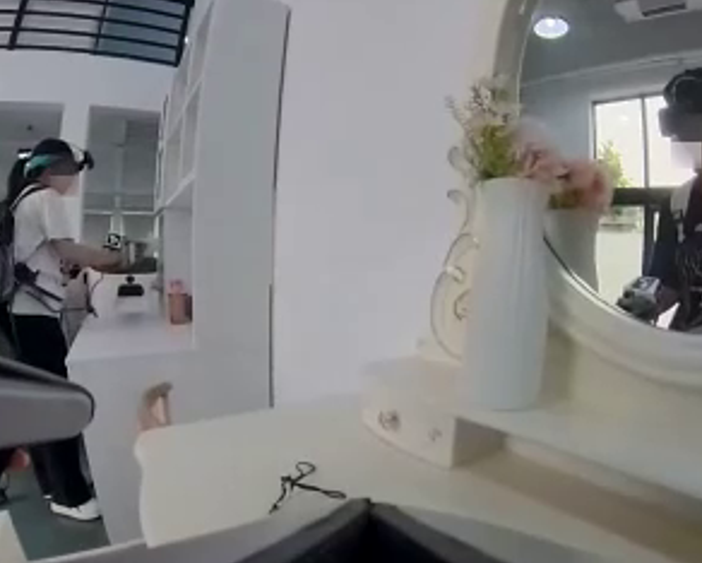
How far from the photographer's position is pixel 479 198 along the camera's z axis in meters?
0.38

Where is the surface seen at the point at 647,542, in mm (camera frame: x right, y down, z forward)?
(268, 229, 215)

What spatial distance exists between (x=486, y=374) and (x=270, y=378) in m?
0.94

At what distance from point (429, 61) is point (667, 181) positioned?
0.44 m

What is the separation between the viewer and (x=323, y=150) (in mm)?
894

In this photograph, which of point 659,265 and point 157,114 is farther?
point 157,114

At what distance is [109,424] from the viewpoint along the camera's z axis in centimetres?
88.1

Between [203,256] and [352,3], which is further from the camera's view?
[203,256]

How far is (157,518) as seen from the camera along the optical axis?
10.93 inches

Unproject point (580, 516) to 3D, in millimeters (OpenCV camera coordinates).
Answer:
(225, 226, 271)

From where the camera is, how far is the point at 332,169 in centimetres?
85.4

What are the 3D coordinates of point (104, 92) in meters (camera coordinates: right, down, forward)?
(-2.047, -1.615, 2.636)

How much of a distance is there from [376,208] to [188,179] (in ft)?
2.25

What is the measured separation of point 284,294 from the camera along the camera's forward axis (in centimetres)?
108.0

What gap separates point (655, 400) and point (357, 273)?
579 mm

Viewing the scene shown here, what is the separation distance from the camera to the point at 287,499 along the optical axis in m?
0.32

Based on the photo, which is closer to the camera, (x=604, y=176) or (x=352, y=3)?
(x=604, y=176)

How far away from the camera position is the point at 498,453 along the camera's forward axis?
412 mm

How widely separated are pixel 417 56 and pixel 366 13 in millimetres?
257

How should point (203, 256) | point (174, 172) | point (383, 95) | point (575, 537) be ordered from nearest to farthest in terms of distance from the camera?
point (575, 537)
point (383, 95)
point (203, 256)
point (174, 172)

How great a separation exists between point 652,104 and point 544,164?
0.17 meters

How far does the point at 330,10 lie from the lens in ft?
2.93

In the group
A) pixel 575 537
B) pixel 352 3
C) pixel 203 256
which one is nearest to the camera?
pixel 575 537
